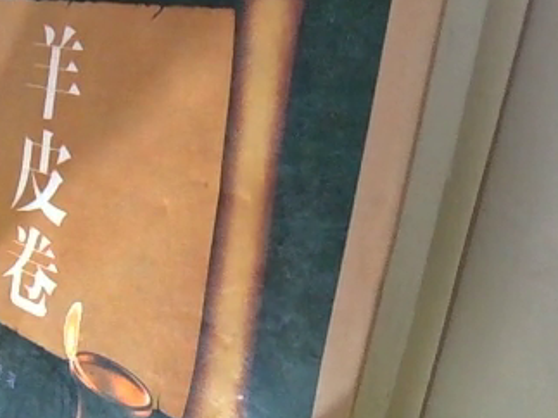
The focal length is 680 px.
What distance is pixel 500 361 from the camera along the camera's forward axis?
0.272 ft

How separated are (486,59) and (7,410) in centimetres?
10.4

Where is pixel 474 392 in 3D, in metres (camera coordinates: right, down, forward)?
(0.025, 0.024, 0.085)

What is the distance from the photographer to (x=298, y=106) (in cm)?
8.9

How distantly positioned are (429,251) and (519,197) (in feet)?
0.042

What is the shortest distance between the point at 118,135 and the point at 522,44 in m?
0.062

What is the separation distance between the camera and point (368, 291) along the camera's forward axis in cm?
8.1

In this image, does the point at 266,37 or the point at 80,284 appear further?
the point at 80,284

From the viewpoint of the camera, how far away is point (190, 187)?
0.100 m

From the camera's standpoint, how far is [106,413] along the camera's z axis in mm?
110

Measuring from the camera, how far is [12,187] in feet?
0.417

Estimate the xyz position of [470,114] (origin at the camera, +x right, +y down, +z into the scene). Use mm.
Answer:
(24, -12, 85)

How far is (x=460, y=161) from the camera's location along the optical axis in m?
0.085

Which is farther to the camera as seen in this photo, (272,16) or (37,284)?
(37,284)

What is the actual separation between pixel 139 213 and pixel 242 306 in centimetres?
2.5

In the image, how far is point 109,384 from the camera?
0.110 metres

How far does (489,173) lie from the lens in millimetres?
85

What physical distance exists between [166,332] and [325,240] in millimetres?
32

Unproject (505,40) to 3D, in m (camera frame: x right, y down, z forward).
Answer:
(0.028, -0.021, 0.084)
